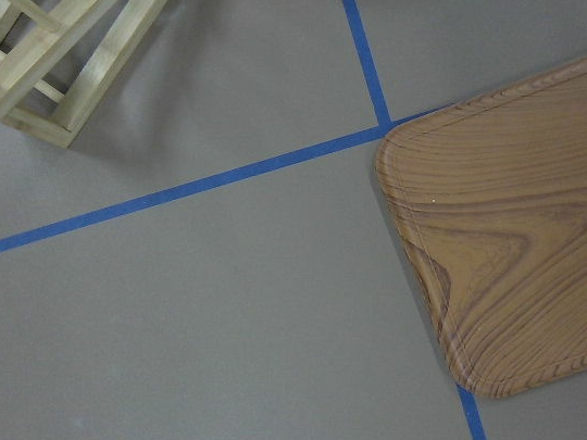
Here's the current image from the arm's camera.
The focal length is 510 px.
Question: The spot at pixel (506, 261) is how far from the camera? Round it. Reply in plain English.
Answer: Approximately 0.37 meters.

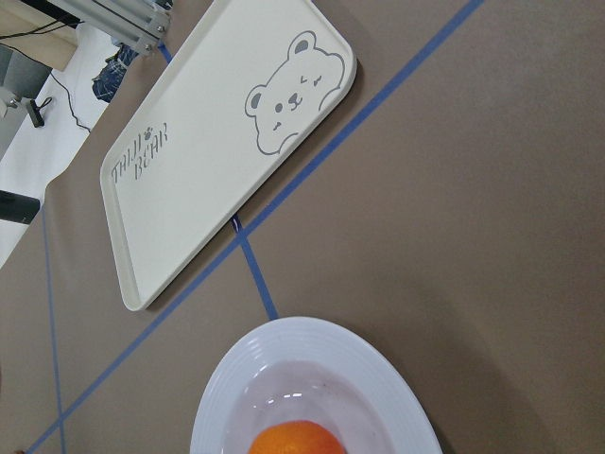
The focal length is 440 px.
Question: The spot at pixel (74, 373) is how far from the camera? Round it. Reply in plain English.
Answer: Approximately 0.59 meters.

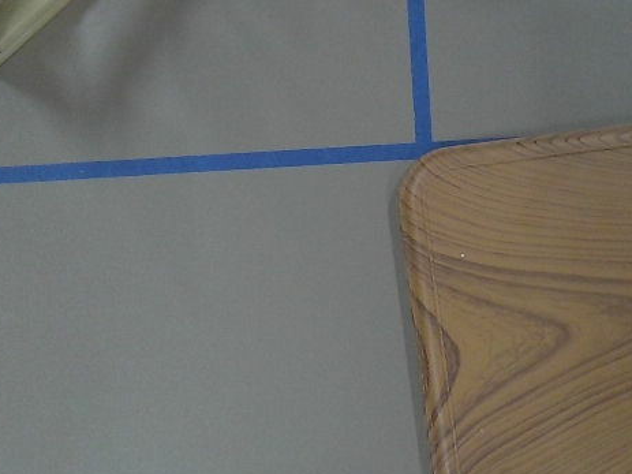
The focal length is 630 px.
Question: The spot at pixel (68, 424) is how far from the camera? Round it. Reply in plain English.
Answer: Approximately 0.38 meters.

